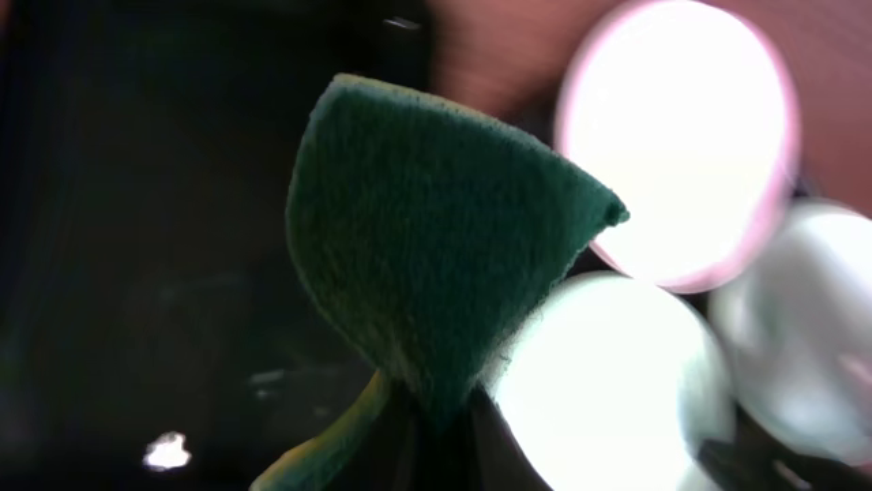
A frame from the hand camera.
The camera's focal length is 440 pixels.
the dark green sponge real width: 6.2 centimeters
